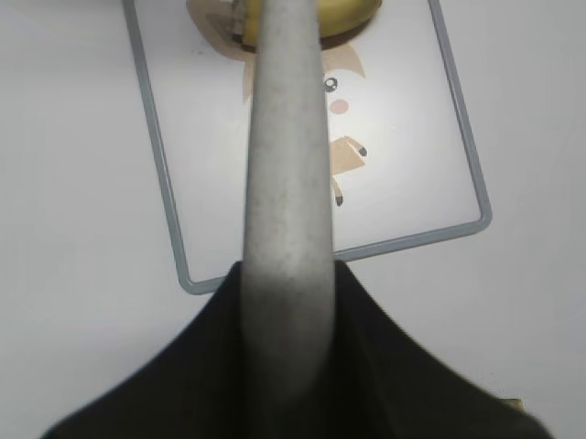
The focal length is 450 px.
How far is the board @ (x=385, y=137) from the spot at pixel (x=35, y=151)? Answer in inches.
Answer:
about 9.8 inches
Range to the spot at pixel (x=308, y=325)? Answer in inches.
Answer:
about 3.3 inches
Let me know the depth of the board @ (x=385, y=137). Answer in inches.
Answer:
about 12.5 inches
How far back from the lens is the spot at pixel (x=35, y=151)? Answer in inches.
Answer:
about 12.7 inches
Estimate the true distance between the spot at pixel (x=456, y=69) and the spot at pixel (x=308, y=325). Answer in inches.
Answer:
about 11.4 inches
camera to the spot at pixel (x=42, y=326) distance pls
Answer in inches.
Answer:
about 12.5 inches
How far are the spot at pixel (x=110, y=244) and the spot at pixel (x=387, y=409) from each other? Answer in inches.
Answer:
about 11.7 inches
